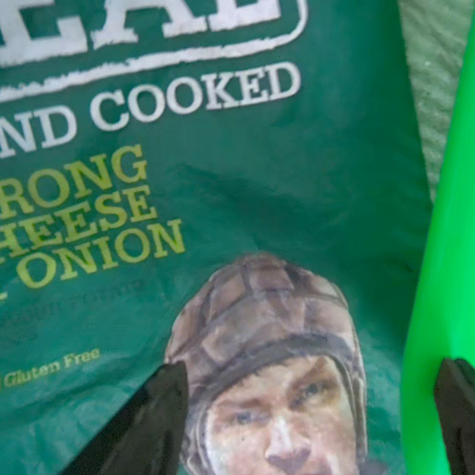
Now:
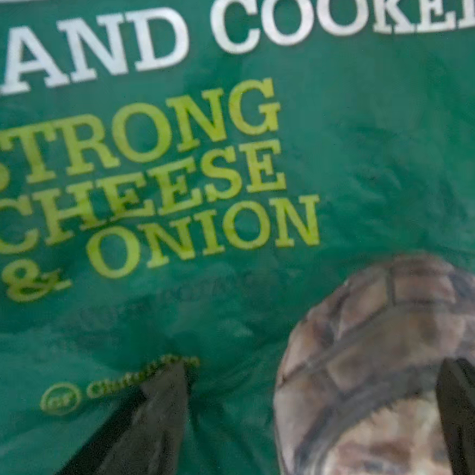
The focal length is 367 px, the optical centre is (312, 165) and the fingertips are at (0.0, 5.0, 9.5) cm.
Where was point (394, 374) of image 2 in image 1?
[259, 348]
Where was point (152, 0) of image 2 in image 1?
[51, 102]
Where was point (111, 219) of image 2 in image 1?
[32, 247]
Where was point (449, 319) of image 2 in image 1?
[292, 301]
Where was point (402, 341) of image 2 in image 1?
[262, 321]
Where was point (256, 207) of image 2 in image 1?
[138, 232]
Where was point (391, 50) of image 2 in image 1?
[222, 119]
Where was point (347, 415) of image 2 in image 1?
[222, 382]
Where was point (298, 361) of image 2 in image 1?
[180, 343]
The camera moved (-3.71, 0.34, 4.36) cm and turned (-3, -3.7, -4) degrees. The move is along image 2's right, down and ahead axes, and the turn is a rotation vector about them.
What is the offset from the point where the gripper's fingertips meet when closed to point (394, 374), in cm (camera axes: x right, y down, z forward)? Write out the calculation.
In image 1: (259, 348)
Lens distortion: small
Without the rotation = (259, 348) rotated by (3, 3.7, 4) degrees = (272, 320)
Parallax in x = 272 − 394 = -122 px
Pixels from centre = 272 − 312 = -40 px
Depth = (focal length × move right − pixels from centre × move ahead) ÷ parallax = (367 × (-3.71) − (-40) × 4.36) ÷ (-122) = (-1361.57 − (-174.4)) ÷ (-122) = -1187.17 ÷ (-122) = 9.7 cm
Right of the camera ≈ 2.2 cm
Down from the camera ≈ 5.2 cm
Offset = (right, down, depth) − fingertips = (2.2, 5.2, 9.7) − (0.0, 5.0, 9.5) = (2.2, 0.2, 0.2) cm
Is that point where the fingertips would close? maybe
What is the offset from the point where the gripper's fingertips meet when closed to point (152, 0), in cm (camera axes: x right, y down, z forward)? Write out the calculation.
In image 1: (51, 102)
Lens distortion: small, but non-square pixels can throw off triangulation
Estimated depth ≈ 7.8 cm
Right of the camera ≈ -3.4 cm
Down from the camera ≈ -3.3 cm
Offset = (right, down, depth) − fingertips = (-3.4, -3.3, 7.8) − (0.0, 5.0, 9.5) = (-3.4, -8.3, -1.7) cm
Is that point where the fingertips would close? no
